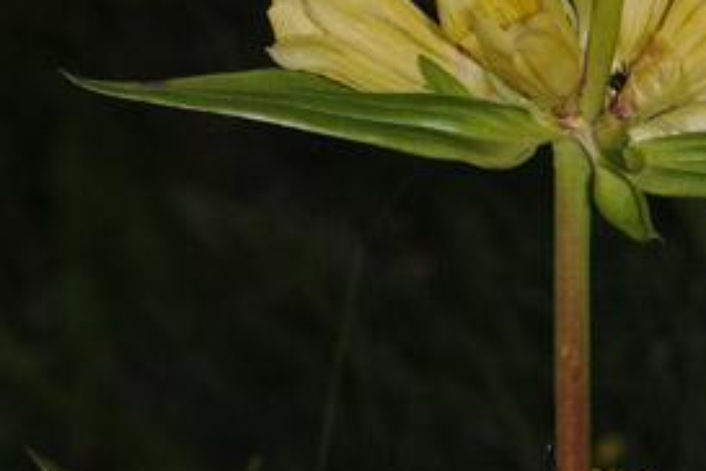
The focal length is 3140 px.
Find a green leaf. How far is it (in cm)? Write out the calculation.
Location: (358, 115)
Opposite edges: (73, 78), (549, 141)
Span in the image = sqrt((549 - 73)**2 + (141 - 78)**2) = 480 px
Real span ~ 6.8 cm
Depth = focal length * real span / span in the image = 3140 * 6.8 / 480 = 44.5 cm
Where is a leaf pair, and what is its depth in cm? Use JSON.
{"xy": [536, 130], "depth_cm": 45.1}
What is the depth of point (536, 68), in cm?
44.4
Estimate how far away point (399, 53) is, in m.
0.46
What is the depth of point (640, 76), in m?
0.46
